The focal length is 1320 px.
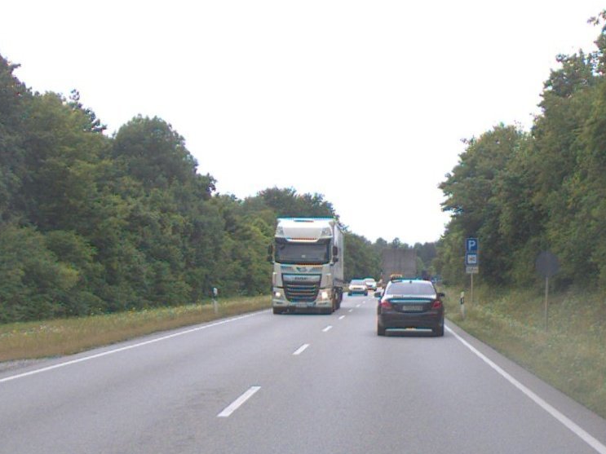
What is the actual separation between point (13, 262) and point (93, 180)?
40.4 ft

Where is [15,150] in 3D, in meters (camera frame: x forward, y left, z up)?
(68.40, 14.44, 3.69)

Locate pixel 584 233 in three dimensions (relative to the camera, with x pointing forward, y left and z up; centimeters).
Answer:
(4762, -1031, -23)

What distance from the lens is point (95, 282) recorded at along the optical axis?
228 ft

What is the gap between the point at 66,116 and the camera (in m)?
72.8

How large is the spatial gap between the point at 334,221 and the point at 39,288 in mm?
14201

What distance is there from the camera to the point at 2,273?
193ft

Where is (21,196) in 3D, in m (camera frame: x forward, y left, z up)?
(69.37, 14.39, 1.45)

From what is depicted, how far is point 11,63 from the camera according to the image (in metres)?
74.6

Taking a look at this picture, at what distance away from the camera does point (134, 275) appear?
81141 millimetres

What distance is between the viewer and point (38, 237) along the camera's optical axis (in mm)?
66723

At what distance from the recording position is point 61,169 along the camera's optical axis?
233ft

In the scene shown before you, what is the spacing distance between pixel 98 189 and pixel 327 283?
24593mm

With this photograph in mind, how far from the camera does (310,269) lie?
57.5 meters

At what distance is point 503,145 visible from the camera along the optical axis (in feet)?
259
